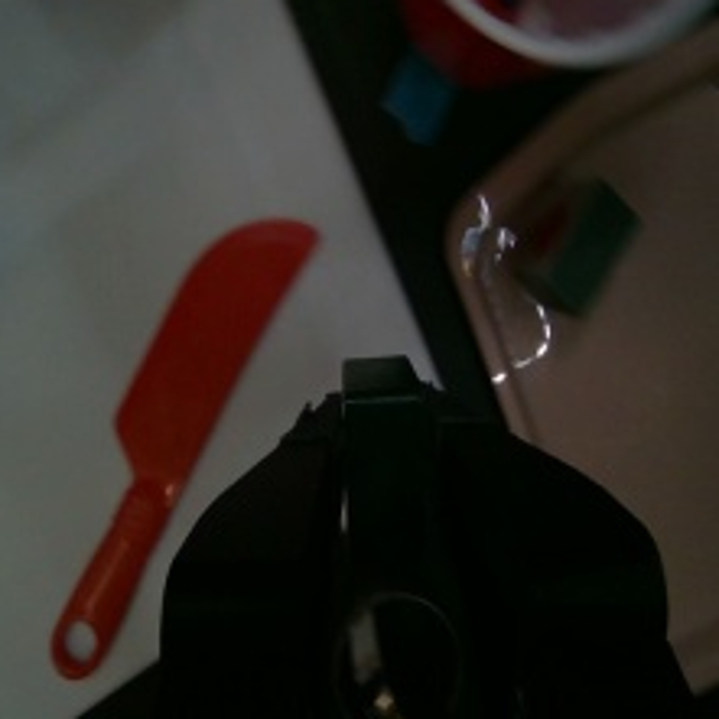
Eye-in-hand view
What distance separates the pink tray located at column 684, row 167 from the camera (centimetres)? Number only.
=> 22.8
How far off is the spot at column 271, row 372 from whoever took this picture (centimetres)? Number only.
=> 23.0
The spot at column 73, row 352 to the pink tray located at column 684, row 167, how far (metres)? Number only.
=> 0.283
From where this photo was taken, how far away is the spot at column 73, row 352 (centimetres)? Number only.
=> 22.6
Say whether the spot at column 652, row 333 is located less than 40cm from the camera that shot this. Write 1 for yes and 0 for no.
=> 1
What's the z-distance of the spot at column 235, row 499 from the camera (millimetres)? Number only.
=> 90
